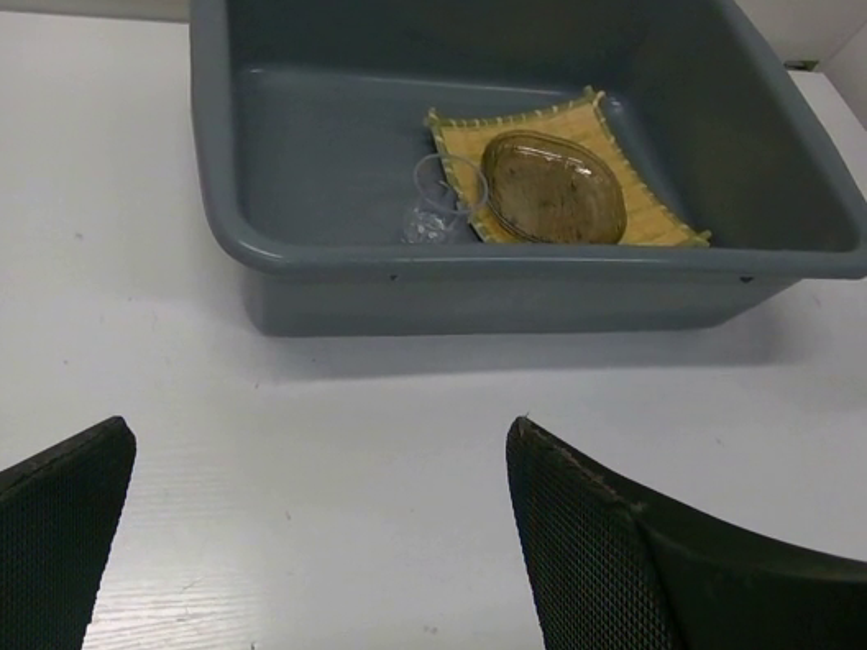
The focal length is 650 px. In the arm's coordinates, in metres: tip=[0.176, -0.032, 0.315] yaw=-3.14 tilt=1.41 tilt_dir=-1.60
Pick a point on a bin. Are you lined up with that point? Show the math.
Bin: pixel (506, 291)
Spot straight below the gripper: (238, 617)
Offset right in the picture ≈ 0.166 m
Offset up in the picture ≈ 0.213 m
Picture right, in the arm's axes = (cos(yaw), sin(yaw)) = (cos(-3.14), sin(-3.14)) = (-1.000, -0.002)
Picture up, in the arm's axes = (-sin(yaw), cos(yaw)) = (0.002, -1.000)
Move = offset right × picture right + offset up × picture up = 0.166 × (-1.000, -0.002) + 0.213 × (0.002, -1.000) = (-0.166, -0.213) m
Target = tip + move = (0.176, -0.032) + (-0.166, -0.213) = (0.010, -0.245) m
Length of the move = √((-0.166)² + (-0.213)²) = 0.270 m
Lined up (within 0.02 m)? 0.270 ≥ 0.02, so no
